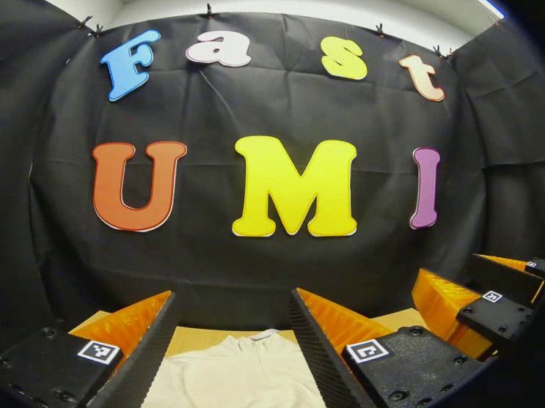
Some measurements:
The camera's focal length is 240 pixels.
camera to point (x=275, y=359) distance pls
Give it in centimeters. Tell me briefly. In this image, the depth of point (x=275, y=359) is roughly 47.4 centimeters.
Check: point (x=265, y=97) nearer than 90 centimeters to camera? yes
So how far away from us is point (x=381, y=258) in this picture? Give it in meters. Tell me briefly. The z-distance from the camera to point (x=381, y=258) is 0.644 meters.
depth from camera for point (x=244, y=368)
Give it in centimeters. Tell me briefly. Point (x=244, y=368) is at a depth of 42.1 centimeters.
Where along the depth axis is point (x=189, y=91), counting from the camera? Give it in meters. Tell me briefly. In camera coordinates, point (x=189, y=91) has a depth of 0.605 meters.
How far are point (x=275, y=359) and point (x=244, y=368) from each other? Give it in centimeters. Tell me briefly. The distance separating point (x=275, y=359) and point (x=244, y=368) is roughly 8.9 centimeters.
